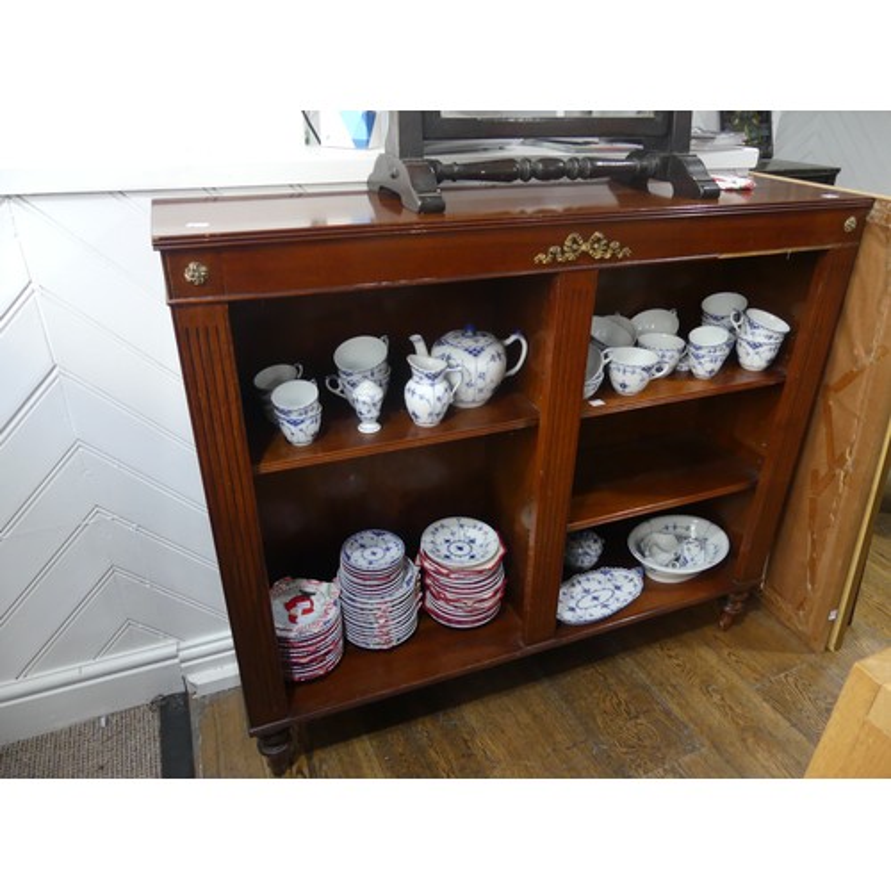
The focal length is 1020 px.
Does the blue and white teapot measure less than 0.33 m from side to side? Yes.
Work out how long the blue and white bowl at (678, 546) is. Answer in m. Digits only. 0.25
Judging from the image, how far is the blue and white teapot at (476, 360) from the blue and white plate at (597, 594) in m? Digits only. 0.74
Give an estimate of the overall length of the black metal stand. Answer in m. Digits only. 0.64
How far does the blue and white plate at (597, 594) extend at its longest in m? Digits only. 0.21
